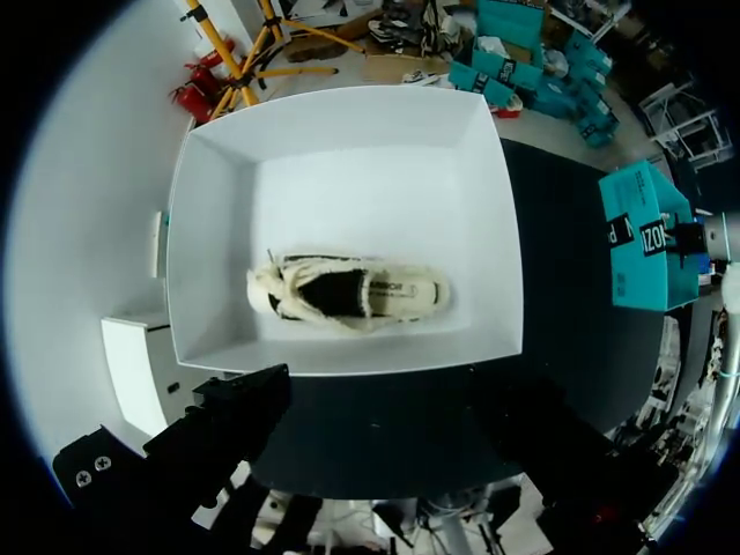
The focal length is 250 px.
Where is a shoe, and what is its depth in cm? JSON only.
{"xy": [355, 295], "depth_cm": 27.8}
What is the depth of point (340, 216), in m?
0.339
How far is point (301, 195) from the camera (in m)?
0.338
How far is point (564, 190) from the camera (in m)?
0.343
